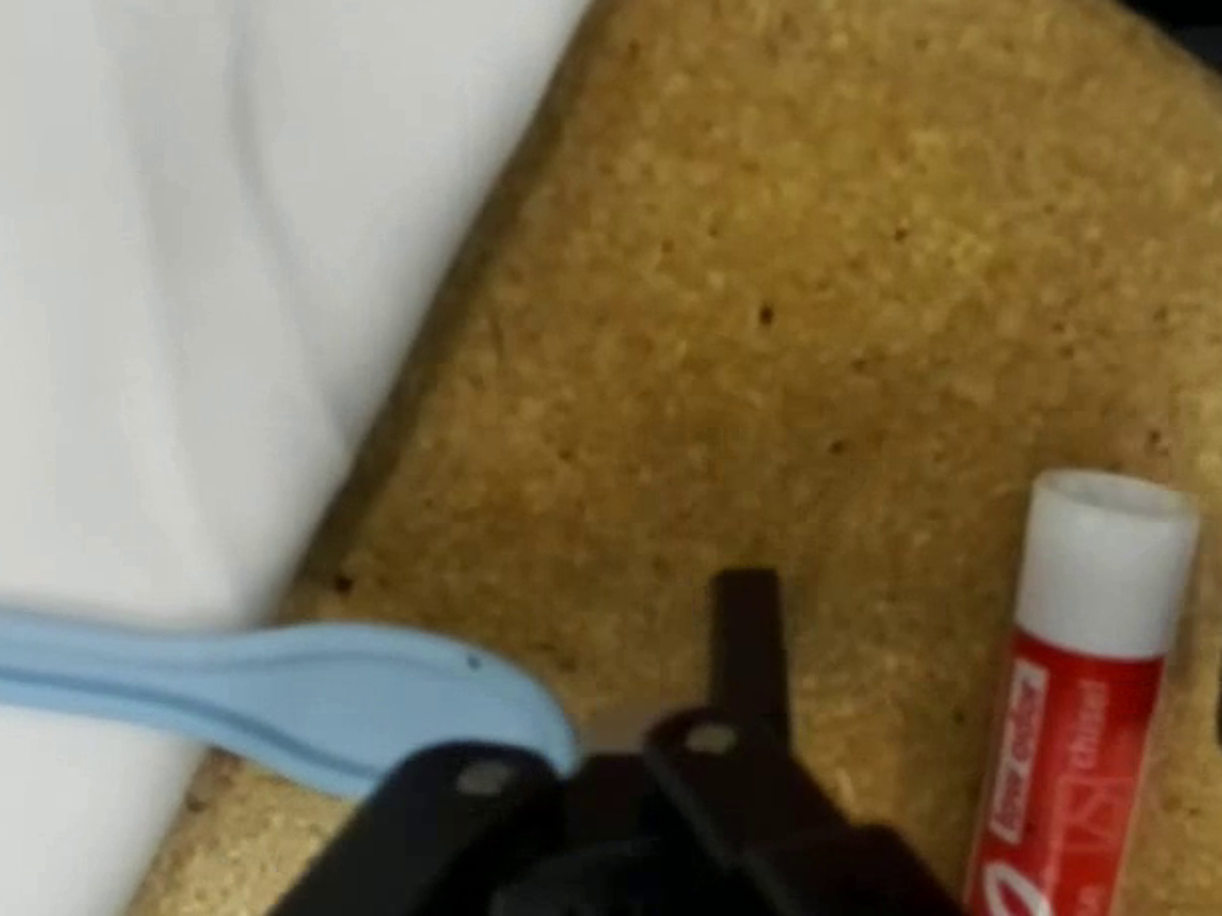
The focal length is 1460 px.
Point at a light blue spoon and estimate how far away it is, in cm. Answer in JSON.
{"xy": [42, 664], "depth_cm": 14.8}
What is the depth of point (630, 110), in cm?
14.4
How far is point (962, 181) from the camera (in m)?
0.149
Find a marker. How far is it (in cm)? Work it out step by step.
Pixel: (1091, 736)
Edges: (1000, 711), (1146, 737)
Span in the image = √((1146 − 1000)² + (737 − 711)²) = 148 px
Physical span ≈ 1.5 cm
Distance from the camera = focal length × physical span ÷ span in the image = 1460 × 1.5 ÷ 148 = 14.8 cm
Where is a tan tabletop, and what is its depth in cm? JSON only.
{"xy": [873, 217], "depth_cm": 14.9}
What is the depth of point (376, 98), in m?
0.141
